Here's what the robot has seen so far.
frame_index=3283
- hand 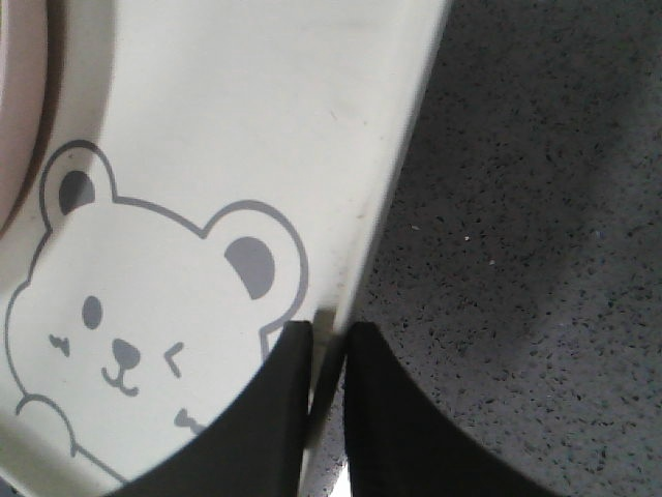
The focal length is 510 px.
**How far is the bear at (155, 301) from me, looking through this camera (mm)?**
151

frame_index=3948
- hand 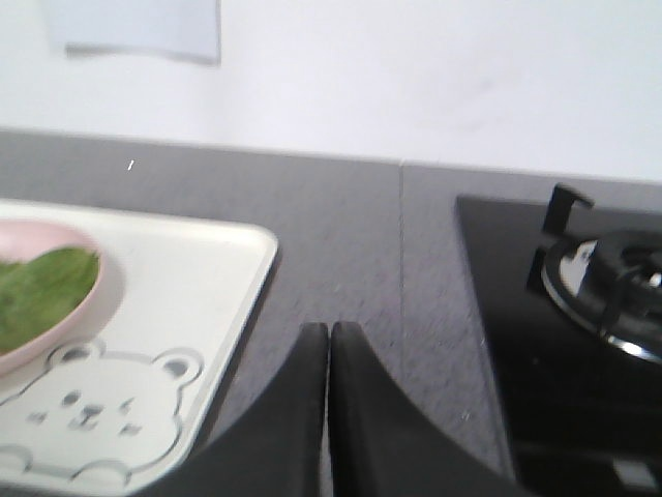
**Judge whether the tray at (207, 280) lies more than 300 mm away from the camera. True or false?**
True.

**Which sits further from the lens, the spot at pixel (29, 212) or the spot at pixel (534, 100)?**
spot at pixel (534, 100)

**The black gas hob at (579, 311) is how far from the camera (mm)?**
400

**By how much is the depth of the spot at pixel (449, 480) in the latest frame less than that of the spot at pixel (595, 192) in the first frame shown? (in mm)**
166

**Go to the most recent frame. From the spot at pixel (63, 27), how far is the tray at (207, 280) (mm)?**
428

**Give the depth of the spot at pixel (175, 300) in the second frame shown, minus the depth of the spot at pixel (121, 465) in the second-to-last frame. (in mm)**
247

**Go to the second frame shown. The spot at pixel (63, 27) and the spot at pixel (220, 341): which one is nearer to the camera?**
spot at pixel (220, 341)

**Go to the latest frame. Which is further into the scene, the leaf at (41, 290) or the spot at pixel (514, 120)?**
spot at pixel (514, 120)

